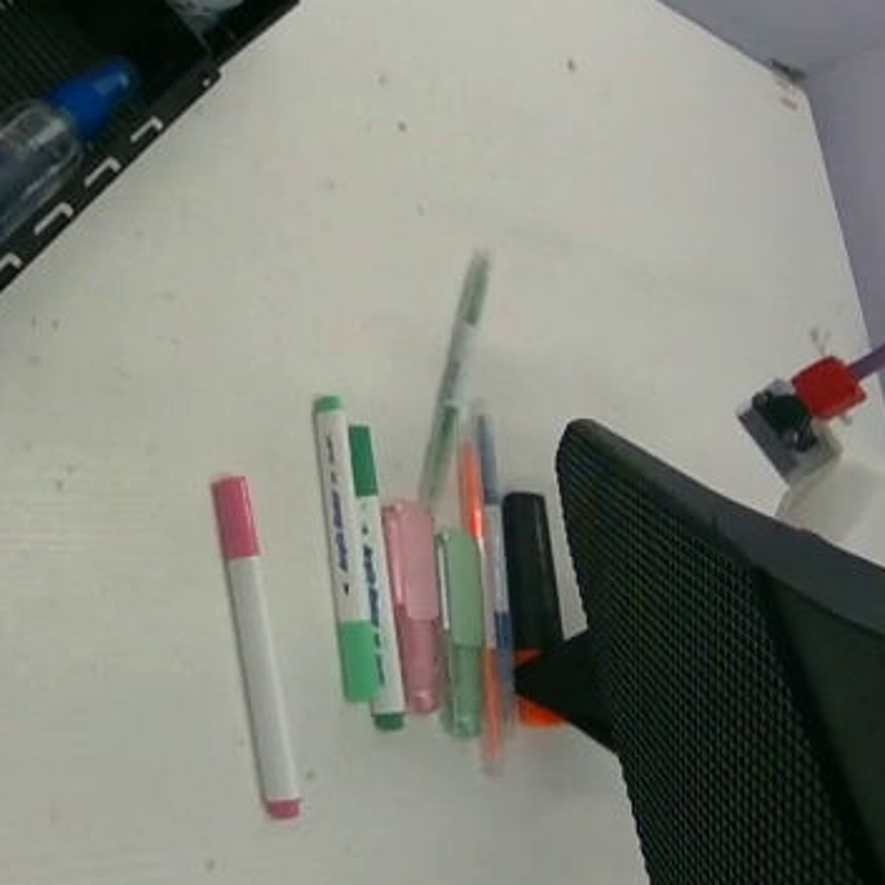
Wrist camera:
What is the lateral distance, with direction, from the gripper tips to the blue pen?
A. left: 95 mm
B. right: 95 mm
B.
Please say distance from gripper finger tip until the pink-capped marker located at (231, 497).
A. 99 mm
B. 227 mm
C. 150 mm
B.
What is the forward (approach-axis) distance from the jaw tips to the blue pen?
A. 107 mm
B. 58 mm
A.
